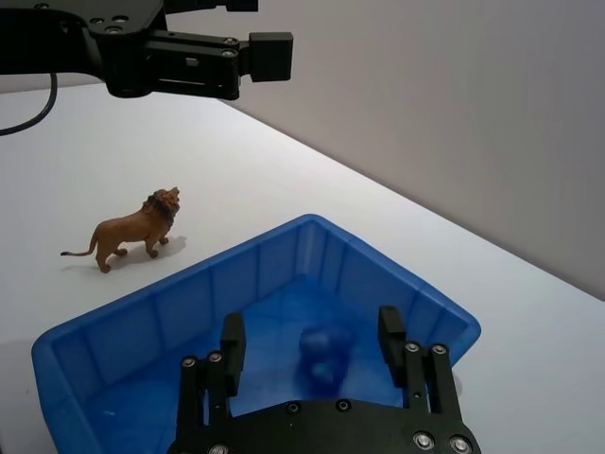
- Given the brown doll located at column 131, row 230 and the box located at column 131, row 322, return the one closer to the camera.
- The box
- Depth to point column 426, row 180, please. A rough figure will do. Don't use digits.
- Fifty-two centimetres
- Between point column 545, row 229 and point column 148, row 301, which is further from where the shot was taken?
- Point column 545, row 229
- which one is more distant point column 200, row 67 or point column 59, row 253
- Point column 59, row 253
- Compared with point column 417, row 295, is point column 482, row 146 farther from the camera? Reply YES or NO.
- YES
